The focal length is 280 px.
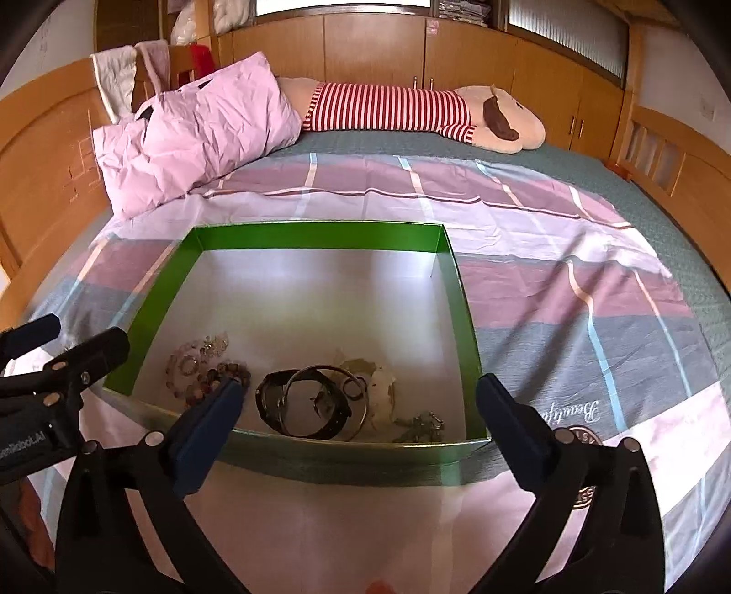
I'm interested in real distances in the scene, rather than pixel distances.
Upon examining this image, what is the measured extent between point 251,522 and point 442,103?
3.405 ft

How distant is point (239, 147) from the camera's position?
1.795 feet

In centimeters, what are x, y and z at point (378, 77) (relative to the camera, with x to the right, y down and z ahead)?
(6.7, -85.6, 84.8)

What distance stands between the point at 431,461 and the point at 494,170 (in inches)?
24.66

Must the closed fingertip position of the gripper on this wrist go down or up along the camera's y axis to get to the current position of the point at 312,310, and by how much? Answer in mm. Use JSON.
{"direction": "up", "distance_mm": 23}

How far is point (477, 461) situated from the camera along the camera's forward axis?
175 millimetres

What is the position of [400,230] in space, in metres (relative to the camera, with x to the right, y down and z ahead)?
(0.040, -0.067, 0.272)

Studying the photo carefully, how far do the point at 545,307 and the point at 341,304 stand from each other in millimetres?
238

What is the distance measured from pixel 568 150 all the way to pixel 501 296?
126.2cm

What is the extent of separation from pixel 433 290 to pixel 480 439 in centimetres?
19.0

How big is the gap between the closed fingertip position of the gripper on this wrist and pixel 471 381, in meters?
0.085

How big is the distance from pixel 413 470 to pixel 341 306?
0.174m

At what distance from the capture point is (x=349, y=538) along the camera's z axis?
14.4cm

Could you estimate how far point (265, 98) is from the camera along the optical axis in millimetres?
560

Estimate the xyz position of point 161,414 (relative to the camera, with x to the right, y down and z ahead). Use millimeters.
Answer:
(-135, 79, 144)

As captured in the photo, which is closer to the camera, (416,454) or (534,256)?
(416,454)

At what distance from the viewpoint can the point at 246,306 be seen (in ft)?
0.950

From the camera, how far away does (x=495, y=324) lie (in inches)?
10.70

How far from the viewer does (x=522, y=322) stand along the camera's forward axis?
0.270m

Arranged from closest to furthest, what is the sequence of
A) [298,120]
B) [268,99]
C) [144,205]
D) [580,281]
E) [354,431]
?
[354,431]
[580,281]
[144,205]
[268,99]
[298,120]

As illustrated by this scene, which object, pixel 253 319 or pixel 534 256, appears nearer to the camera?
pixel 253 319

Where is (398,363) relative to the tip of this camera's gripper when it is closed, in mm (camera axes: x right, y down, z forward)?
(32, 22, 115)

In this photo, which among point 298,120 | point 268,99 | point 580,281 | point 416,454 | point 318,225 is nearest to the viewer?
point 416,454

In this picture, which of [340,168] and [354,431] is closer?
[354,431]

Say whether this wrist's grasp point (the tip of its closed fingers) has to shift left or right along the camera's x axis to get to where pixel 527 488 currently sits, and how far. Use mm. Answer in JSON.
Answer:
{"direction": "right", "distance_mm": 46}

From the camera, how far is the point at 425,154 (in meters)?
0.633

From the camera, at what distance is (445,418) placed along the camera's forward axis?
20.0 centimetres
